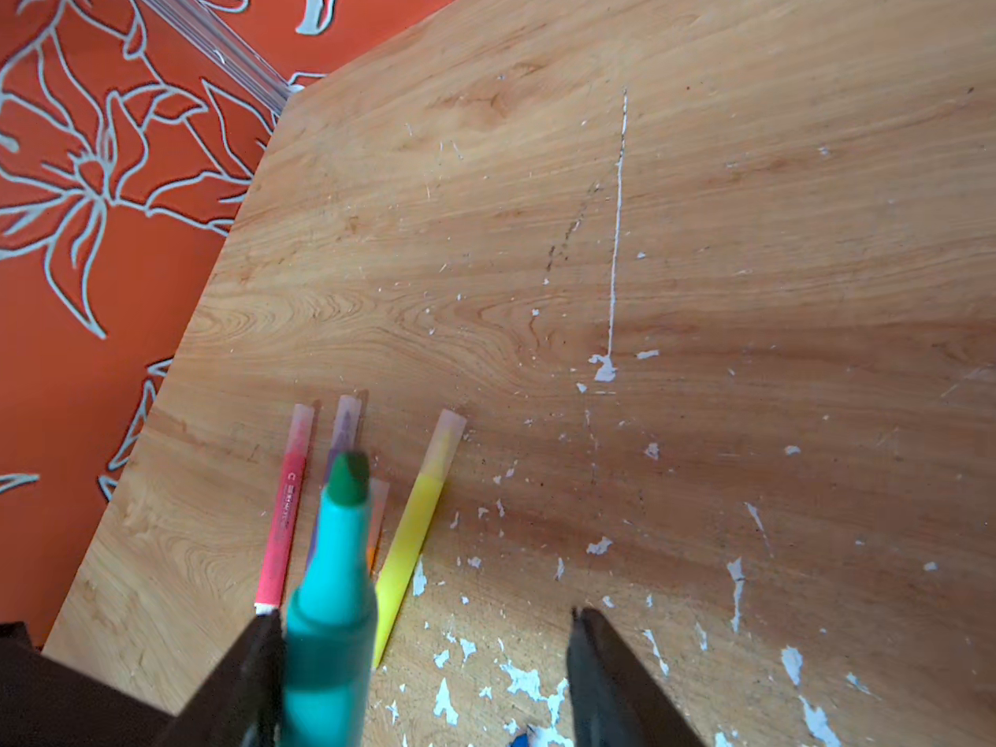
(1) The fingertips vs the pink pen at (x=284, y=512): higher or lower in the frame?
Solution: Lower
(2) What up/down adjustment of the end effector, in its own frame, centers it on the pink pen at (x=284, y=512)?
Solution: Down: 17.7 cm
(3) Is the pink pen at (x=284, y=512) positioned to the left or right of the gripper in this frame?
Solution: Left
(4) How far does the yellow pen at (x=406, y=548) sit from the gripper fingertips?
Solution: 20.0 cm
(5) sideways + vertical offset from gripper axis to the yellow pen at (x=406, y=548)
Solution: Left: 1.4 cm, down: 13.5 cm
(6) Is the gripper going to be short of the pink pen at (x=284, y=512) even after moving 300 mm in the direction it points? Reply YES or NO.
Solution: NO
